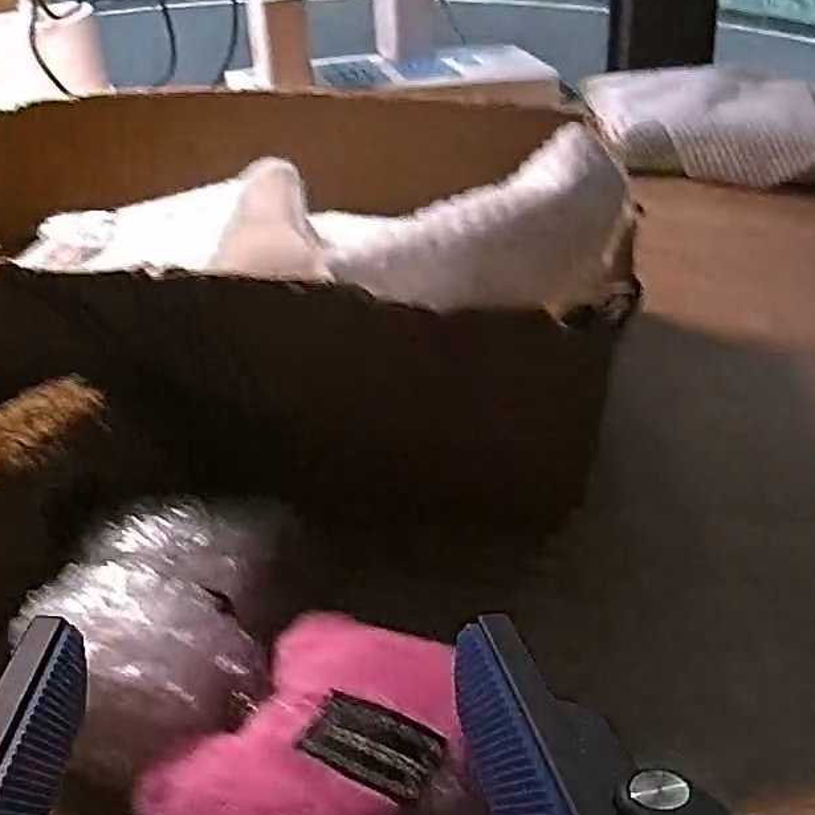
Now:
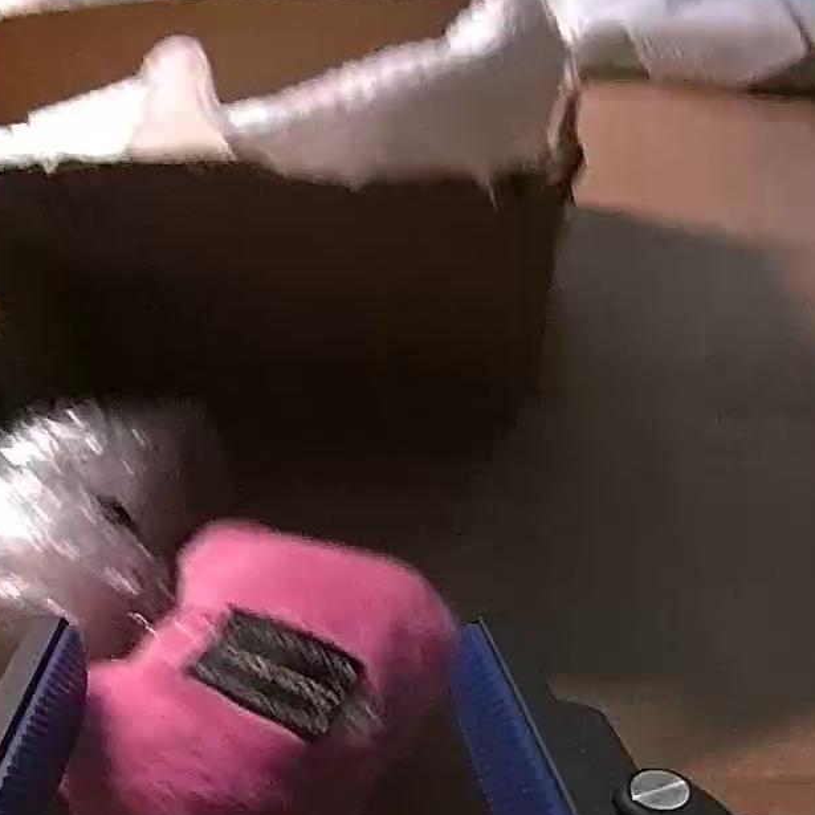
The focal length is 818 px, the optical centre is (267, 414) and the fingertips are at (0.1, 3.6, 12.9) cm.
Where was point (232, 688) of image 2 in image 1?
[336, 760]
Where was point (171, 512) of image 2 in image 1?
[268, 602]
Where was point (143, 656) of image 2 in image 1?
[252, 731]
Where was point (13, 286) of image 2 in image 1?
[113, 383]
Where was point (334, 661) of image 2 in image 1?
[422, 738]
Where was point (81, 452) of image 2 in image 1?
[188, 545]
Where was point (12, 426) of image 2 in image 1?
[123, 520]
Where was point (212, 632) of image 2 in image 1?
[315, 712]
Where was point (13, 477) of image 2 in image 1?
[130, 568]
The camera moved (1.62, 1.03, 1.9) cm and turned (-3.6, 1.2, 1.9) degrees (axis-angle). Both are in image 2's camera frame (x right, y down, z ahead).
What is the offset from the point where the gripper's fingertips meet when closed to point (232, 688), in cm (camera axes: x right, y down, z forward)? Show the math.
In image 1: (336, 760)
Lens distortion: too large to triangulate
Depth ≈ 11.5 cm
Right of the camera = (x - centre x) · depth / focal length = (232 - 267) · 11.5 / 818 = -0.5 cm
Down from the camera = (y - centre y) · depth / focal length = (688 - 414) · 11.5 / 818 = 3.9 cm
From the fingertips = (right, down, depth) - fingertips = (-0.5, 3.9, 11.5) - (0.1, 3.6, 12.9) = (-0.6, 0.3, -1.4) cm
Would the fingertips close on that exact spot? yes
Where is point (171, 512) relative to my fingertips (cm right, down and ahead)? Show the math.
In image 1: (268, 602)
Lens distortion: small
Without the rotation = (268, 602) rotated by (3.6, -1.2, -1.9) degrees = (256, 549)
Parallax in x = 256 - 171 = 85 px
Pixels from centre = 256 - 267 = -11 px
Depth = (focal length · move right - pixels from centre · move ahead) / parallax = (818 · 1.62 - (-11) · 1.9) / 85 = (1325.16 - (-20.9)) / 85 = 1346.06 / 85 = 15.8 cm
Right of the camera = (x - centre x) · depth / focal length = (171 - 267) · 15.8 / 818 = -1.9 cm
Down from the camera = (y - centre y) · depth / focal length = (512 - 414) · 15.8 / 818 = 1.9 cm
From the fingertips = (right, down, depth) - fingertips = (-1.9, 1.9, 15.8) - (0.1, 3.6, 12.9) = (-2.0, -1.7, 2.9) cm
Would the fingertips close on that exact spot? no
